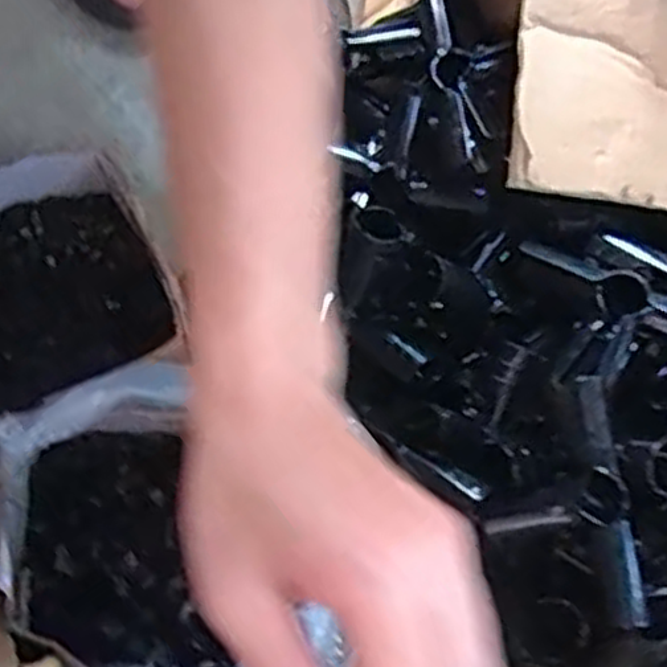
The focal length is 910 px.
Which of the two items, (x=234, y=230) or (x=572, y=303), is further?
(x=572, y=303)

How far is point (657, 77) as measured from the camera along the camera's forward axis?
56.9cm

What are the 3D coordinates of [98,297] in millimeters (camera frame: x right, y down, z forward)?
(-149, -23, 573)

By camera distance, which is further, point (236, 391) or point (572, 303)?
point (572, 303)

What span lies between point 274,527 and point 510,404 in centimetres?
28.8

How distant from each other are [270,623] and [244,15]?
20.4 cm

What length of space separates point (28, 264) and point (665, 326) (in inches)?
15.33

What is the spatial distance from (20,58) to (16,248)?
0.18 m

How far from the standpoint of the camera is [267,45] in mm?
325

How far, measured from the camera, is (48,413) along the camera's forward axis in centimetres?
49.5

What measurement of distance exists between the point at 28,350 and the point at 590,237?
0.36 m

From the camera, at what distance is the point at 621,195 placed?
1.826 feet

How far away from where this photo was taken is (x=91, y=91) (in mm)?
679

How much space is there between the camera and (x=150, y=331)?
569 mm

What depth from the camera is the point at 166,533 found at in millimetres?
580

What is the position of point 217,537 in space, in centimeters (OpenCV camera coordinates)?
(-3.6, 6.4, 28.1)

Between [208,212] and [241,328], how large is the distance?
0.04m

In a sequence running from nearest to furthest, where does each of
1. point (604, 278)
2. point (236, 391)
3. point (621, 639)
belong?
point (236, 391), point (621, 639), point (604, 278)

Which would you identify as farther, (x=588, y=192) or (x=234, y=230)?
(x=588, y=192)

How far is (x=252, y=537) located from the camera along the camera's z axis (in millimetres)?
276

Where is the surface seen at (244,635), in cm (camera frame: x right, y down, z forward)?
(-2.7, 9.2, 26.9)

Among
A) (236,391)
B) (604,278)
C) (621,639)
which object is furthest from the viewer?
(604,278)

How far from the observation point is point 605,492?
1.597 ft
